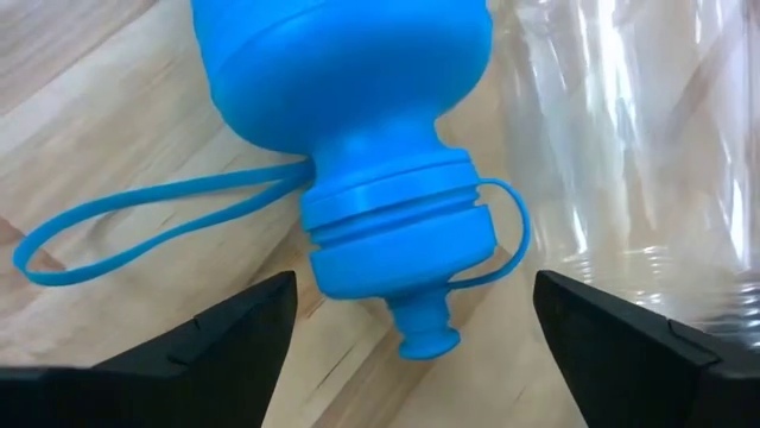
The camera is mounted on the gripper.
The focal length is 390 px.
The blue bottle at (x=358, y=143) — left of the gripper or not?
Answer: yes
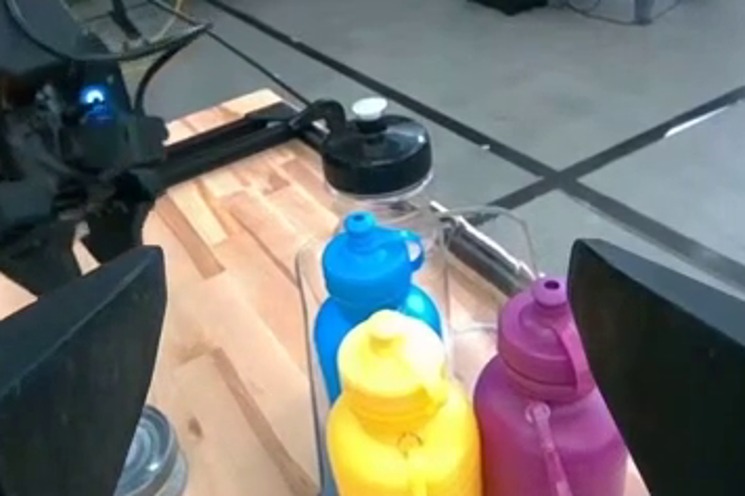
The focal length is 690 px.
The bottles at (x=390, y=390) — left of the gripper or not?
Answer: no
